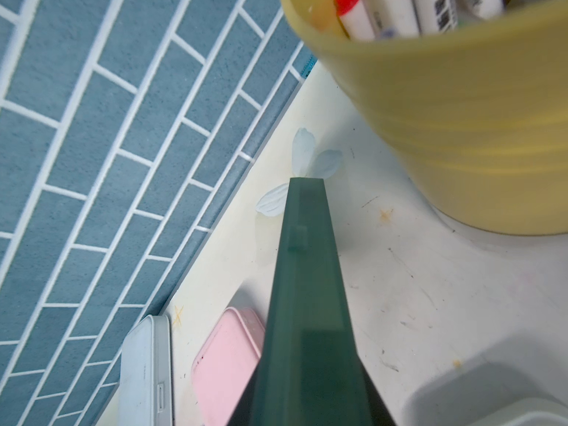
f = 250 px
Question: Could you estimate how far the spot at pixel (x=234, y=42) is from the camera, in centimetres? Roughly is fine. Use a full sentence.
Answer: The distance from the camera to the spot at pixel (x=234, y=42) is 27 centimetres.

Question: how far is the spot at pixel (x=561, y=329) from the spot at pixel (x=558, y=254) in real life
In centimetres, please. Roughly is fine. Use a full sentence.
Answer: Measured in 3D, the distance from the spot at pixel (x=558, y=254) to the spot at pixel (x=561, y=329) is 4 centimetres.

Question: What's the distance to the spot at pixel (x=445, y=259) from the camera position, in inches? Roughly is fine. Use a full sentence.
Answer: The distance between the lens and the spot at pixel (x=445, y=259) is 6 inches.

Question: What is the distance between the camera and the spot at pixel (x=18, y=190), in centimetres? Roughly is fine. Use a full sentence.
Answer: Relative to the camera, the spot at pixel (x=18, y=190) sits at a depth of 27 centimetres.

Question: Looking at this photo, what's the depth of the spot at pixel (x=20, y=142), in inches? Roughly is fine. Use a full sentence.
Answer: Measured from the camera, the spot at pixel (x=20, y=142) is 10 inches away.

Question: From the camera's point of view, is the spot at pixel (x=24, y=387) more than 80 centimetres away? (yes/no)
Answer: No.

